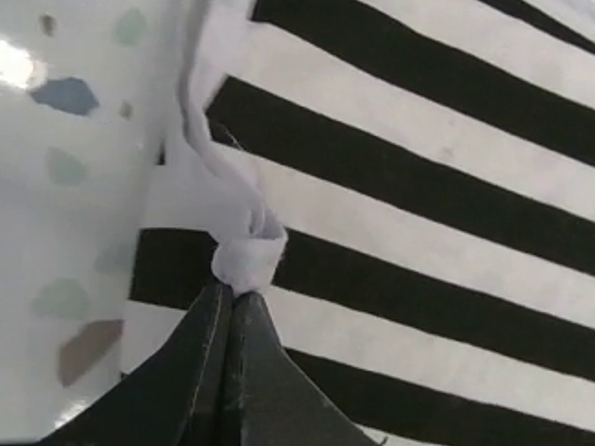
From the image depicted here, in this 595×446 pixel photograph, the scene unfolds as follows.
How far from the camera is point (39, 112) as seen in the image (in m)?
0.212

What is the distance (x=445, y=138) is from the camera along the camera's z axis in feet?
0.811

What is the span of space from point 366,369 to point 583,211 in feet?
0.327

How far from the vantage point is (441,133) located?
0.246 metres

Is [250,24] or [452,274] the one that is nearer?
[250,24]

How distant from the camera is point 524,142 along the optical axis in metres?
0.256

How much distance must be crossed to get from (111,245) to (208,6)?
8.0 cm

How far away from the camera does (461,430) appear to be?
0.261 meters

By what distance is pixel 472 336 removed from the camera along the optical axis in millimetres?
258

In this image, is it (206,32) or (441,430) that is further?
(441,430)

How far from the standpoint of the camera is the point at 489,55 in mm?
248

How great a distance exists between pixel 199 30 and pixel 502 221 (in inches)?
4.92

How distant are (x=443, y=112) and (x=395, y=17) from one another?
0.119 feet

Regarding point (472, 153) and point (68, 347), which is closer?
point (68, 347)

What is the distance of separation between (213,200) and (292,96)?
0.142 ft

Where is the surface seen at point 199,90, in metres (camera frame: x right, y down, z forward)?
(-0.031, -0.041, 0.220)

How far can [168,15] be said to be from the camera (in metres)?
0.219

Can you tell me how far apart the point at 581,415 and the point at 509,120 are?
0.377 ft

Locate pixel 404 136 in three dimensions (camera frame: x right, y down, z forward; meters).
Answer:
(0.036, -0.029, 0.243)

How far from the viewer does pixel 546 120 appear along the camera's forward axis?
0.846ft

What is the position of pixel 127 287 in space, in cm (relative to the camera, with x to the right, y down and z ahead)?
(-5.4, 2.0, 22.6)
